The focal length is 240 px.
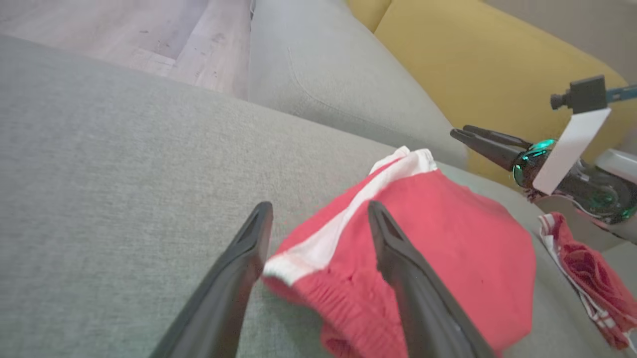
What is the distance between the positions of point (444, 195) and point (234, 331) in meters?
0.254

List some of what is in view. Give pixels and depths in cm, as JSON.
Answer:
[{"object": "back cushion", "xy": [473, 65], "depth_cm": 76.3}]

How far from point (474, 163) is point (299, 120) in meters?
0.630

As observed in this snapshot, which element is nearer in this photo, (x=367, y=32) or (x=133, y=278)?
(x=133, y=278)

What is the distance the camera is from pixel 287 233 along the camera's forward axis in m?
0.160

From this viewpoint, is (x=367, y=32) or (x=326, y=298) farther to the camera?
(x=367, y=32)

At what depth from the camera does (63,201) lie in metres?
0.116

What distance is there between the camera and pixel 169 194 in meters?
0.144

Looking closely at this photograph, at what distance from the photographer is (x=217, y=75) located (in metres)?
0.941

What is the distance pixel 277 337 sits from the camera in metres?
0.119

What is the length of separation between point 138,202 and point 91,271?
4.1cm

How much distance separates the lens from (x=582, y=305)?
294 millimetres

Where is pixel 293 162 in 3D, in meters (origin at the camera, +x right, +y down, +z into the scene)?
(-0.022, -0.024, 0.217)

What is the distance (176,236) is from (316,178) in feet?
0.388

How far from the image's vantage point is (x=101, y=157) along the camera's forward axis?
0.141 m

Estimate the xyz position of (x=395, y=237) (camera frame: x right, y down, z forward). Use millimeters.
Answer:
(27, 17, 85)

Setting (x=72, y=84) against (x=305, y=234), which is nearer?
(x=305, y=234)

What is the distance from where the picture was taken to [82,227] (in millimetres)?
113
